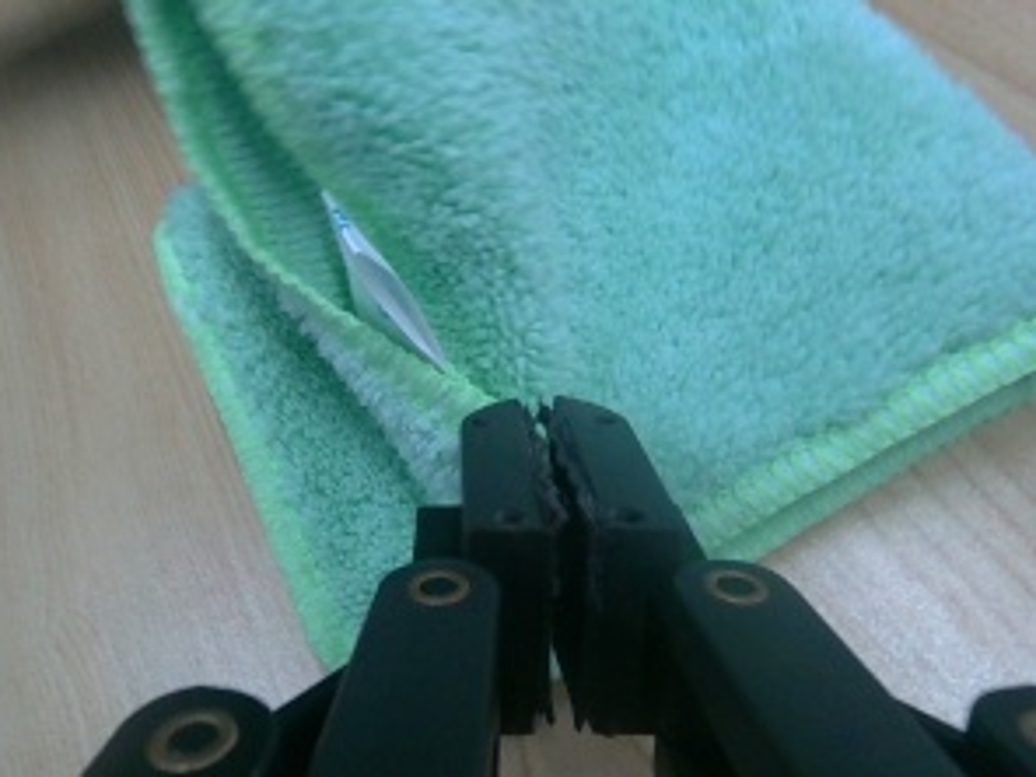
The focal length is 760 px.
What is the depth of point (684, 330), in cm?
12.1
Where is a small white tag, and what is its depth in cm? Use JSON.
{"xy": [386, 306], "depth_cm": 12.5}
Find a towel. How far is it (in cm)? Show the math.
Position in the image: (715, 229)
Endpoints: (189, 343), (1014, 135)
Span in the image = sqrt((1014 - 189)**2 + (343 - 135)**2) = 851 px
Real span ~ 15.0 cm
Distance = focal length * real span / span in the image = 760 * 15.0 / 851 = 13.4 cm
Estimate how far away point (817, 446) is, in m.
0.101
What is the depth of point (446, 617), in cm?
6.5
